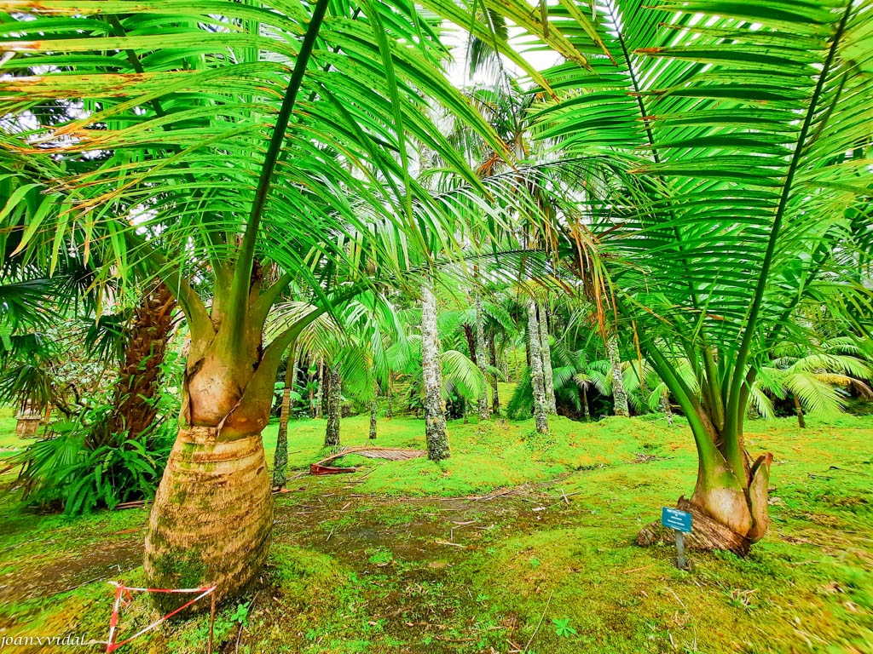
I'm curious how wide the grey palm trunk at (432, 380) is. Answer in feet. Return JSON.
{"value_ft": 0.7}

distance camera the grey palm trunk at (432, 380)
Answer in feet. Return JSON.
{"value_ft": 15.9}

